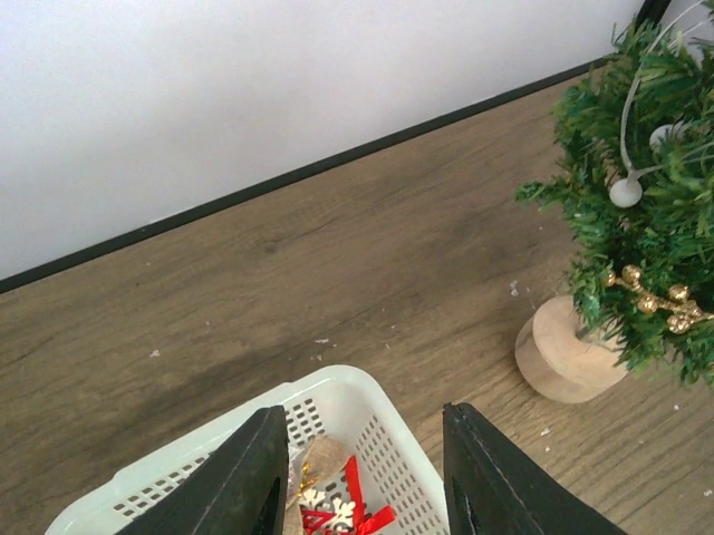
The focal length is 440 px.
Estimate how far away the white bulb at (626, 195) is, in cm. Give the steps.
Actual span ≈ 1.5 cm
Opposite edges: (626, 180), (626, 207)
Span in the image = 207 - 180 = 27 px
Depth = focal length × actual span / span in the image = 440 × 1.5 / 27 = 24.4 cm
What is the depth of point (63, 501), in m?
0.401
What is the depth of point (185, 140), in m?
0.536
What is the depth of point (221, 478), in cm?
6.2
